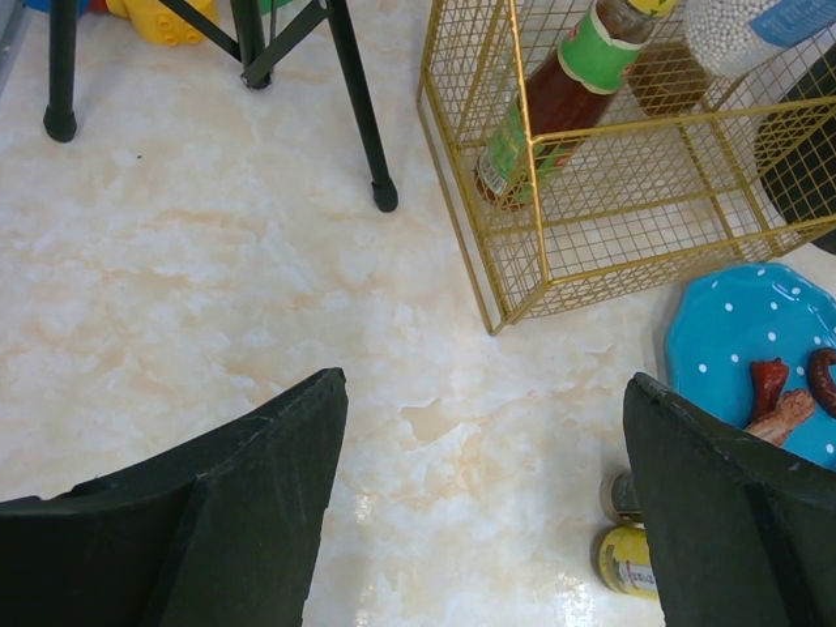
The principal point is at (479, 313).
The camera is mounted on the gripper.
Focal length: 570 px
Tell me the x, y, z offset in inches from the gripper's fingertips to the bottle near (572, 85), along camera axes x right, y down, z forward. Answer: (2.0, -5.7, 6.3)
